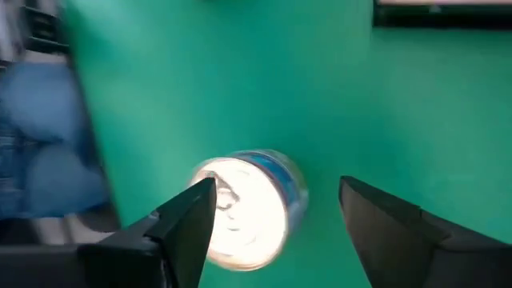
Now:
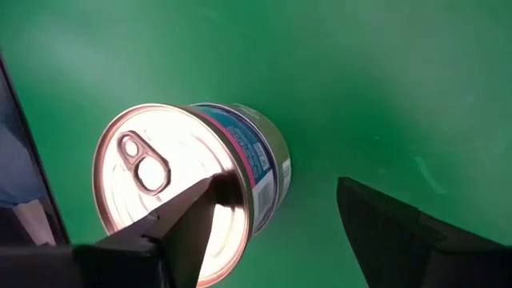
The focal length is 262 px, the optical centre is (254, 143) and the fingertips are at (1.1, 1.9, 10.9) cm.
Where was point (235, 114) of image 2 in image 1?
[274, 160]
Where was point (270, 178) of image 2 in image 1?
[298, 205]
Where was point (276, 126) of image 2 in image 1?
[298, 166]
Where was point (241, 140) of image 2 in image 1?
[281, 180]
